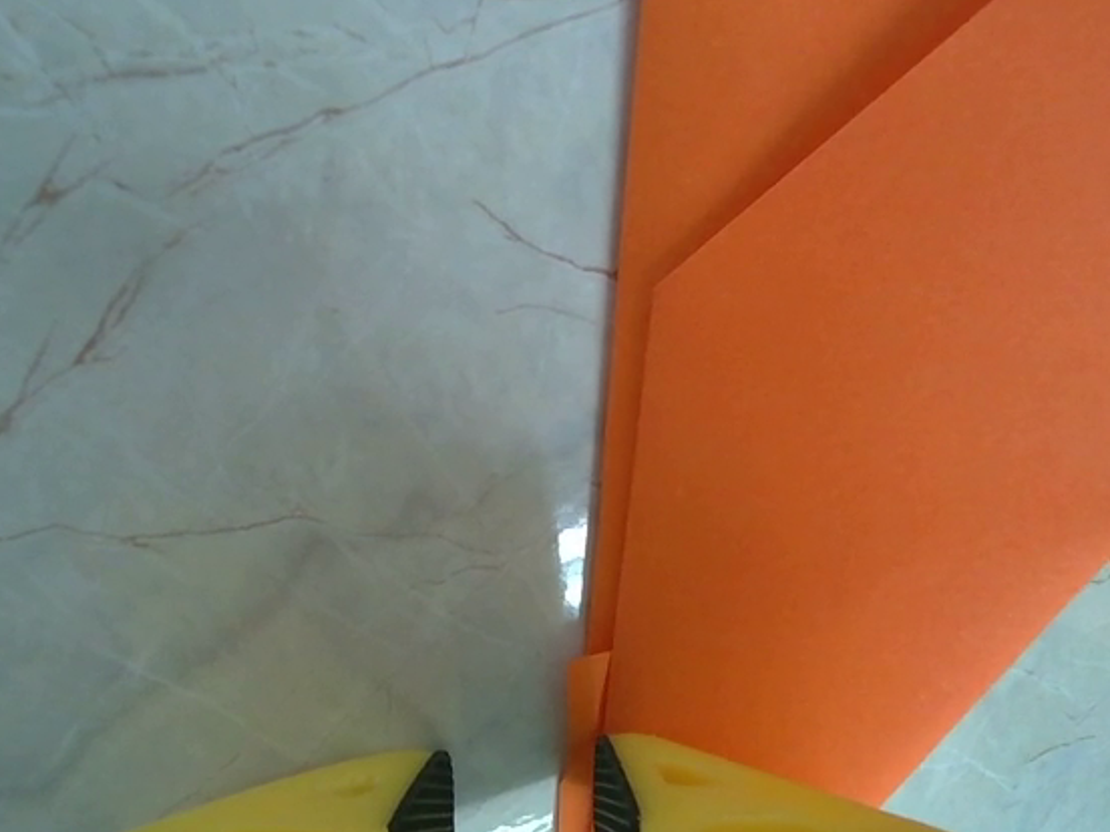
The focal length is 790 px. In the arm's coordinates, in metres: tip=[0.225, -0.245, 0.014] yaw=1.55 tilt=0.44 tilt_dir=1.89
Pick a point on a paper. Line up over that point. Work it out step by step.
Paper: pixel (841, 433)
Where the gripper would land: (508, 765)
Offset right in the picture ≈ 0.043 m
Offset up in the picture ≈ 0.037 m
Picture right, in the arm's axes = (cos(yaw), sin(yaw)) = (cos(1.55), sin(1.55)) = (0.021, 1.000)
Picture up, in the arm's axes = (-sin(yaw), cos(yaw)) = (-1.000, 0.021)
Move = offset right × picture right + offset up × picture up = 0.043 × (0.021, 1.000) + 0.037 × (-1.000, 0.021) = (-0.036, 0.044) m
Target = tip + move = (0.225, -0.245) + (-0.036, 0.044) = (0.189, -0.201) m
Distance to move = √((-0.036)² + 0.044²) = 0.057 m
Lined up before the move (within 0.02 m)? 0.057 ≥ 0.02, so no
